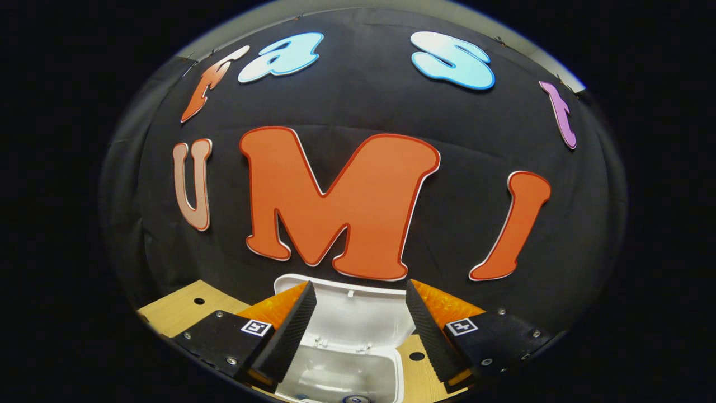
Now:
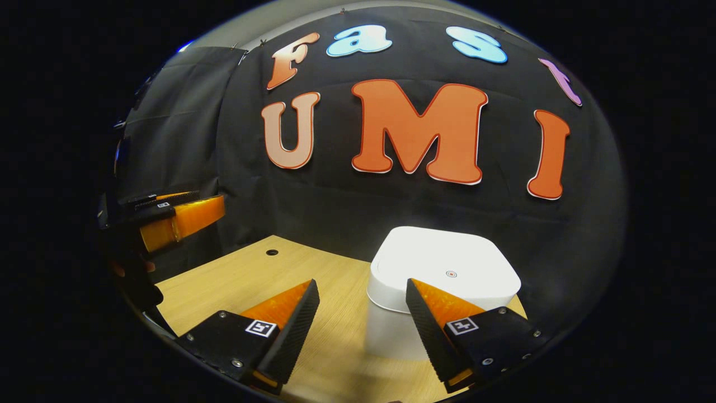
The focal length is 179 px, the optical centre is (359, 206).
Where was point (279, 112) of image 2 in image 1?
[183, 157]
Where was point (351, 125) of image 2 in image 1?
[240, 194]
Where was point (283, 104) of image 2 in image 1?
[186, 147]
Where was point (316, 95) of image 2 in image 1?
[208, 144]
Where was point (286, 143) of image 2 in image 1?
[189, 197]
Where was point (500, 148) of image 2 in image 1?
[444, 237]
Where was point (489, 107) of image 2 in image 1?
[439, 175]
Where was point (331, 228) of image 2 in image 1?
[244, 292]
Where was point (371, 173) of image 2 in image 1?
[268, 257]
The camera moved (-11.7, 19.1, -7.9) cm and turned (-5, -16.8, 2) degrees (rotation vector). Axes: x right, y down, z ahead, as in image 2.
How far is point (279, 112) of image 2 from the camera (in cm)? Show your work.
Same point in image 1: (183, 157)
Lens distortion: too large to triangulate
Estimated depth ≈ 48.7 cm
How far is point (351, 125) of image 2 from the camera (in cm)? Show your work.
Same point in image 1: (240, 194)
Lens distortion: too large to triangulate
Estimated depth ≈ 42.1 cm
